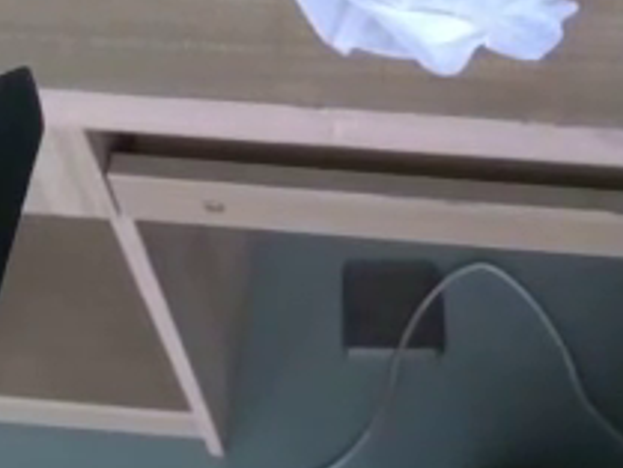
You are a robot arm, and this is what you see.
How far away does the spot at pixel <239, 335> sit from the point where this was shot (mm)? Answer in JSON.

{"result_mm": 1058}

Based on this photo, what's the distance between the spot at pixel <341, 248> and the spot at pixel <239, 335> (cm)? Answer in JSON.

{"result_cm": 17.3}

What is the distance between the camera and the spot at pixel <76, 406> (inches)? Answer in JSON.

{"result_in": 37.9}

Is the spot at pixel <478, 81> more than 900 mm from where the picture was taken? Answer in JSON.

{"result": false}

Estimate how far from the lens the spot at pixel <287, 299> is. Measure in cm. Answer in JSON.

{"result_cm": 112.0}

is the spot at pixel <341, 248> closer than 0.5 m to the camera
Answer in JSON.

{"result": false}

